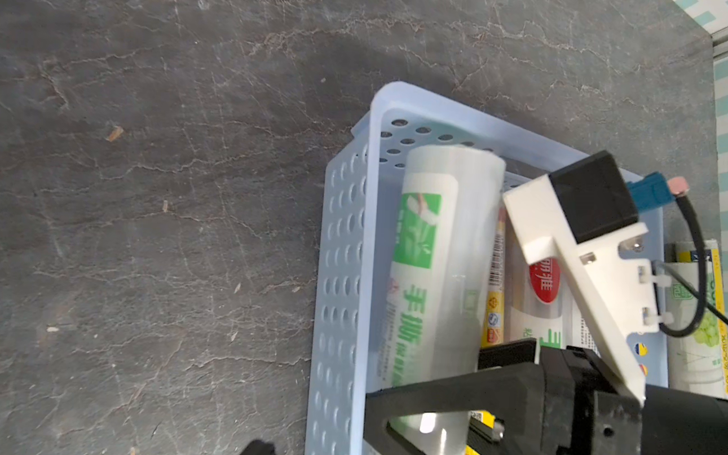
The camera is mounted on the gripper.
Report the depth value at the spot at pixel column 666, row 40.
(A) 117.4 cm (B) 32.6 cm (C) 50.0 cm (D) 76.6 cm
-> (C)
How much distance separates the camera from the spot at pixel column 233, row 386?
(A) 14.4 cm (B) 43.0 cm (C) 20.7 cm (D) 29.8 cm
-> (C)
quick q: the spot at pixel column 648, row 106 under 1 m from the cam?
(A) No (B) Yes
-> (B)
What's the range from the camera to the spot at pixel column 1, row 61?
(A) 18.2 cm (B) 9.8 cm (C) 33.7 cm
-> (A)
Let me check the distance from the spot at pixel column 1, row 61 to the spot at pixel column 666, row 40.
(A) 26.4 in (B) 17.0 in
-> (A)
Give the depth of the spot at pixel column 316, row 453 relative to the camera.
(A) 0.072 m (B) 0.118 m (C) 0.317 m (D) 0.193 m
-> (D)
